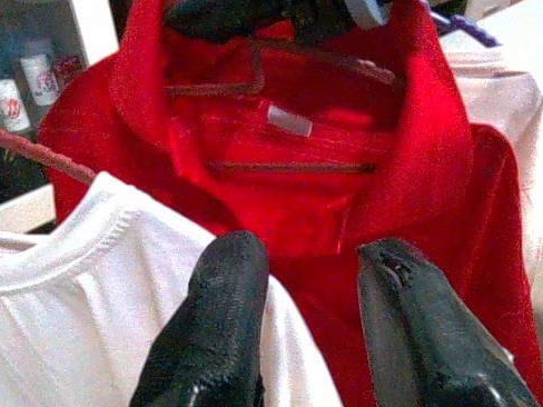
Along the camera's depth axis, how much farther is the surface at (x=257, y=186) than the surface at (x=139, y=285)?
7.3 cm
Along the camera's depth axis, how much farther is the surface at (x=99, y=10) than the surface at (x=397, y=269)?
65.0 cm
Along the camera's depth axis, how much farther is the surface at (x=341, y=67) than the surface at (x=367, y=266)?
17.7 cm
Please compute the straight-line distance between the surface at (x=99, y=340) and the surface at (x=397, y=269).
21.8 cm
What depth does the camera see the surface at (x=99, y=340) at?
24.9 cm
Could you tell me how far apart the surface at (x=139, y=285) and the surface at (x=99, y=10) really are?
64.9 cm
